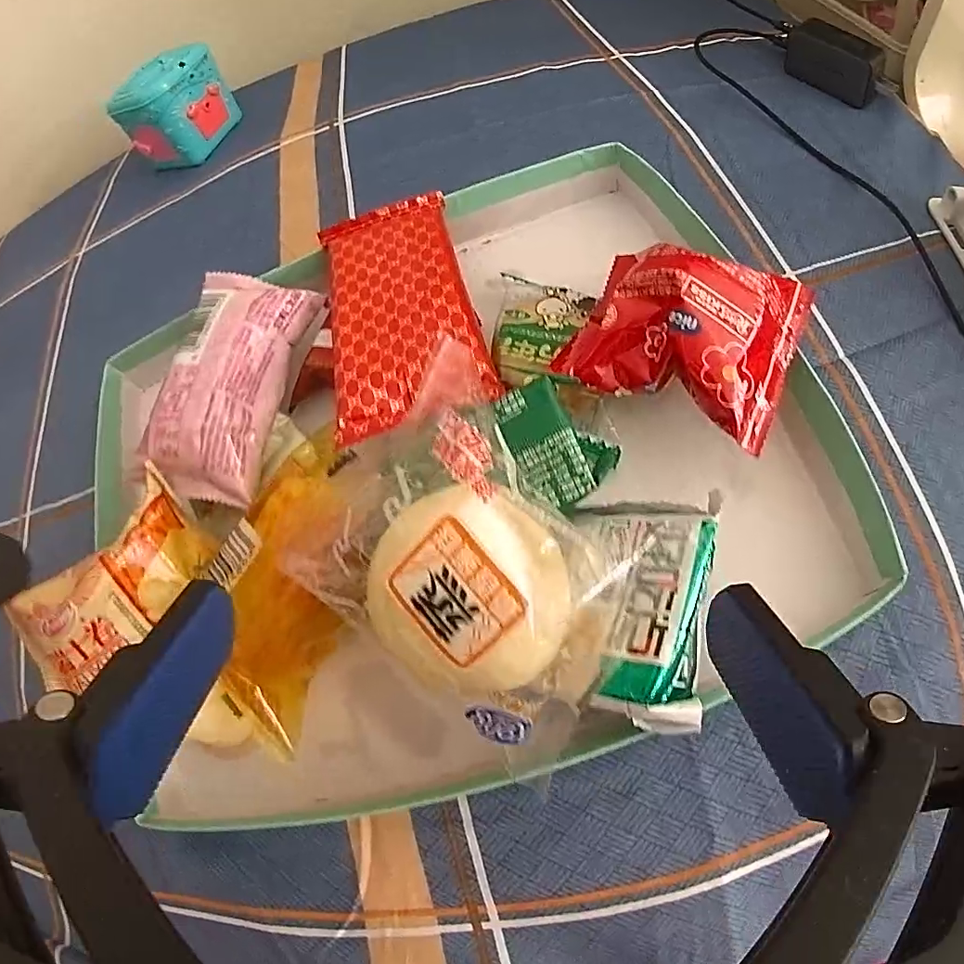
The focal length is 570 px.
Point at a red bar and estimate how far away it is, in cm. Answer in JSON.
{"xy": [401, 312], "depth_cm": 21.3}
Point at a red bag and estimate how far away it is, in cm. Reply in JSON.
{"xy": [688, 340], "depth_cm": 16.4}
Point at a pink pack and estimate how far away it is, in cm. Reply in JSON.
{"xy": [224, 395], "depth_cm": 19.9}
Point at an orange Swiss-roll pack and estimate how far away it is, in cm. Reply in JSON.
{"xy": [104, 609], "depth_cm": 16.2}
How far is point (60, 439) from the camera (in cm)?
28.7
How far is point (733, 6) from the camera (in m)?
0.355
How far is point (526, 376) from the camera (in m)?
0.202
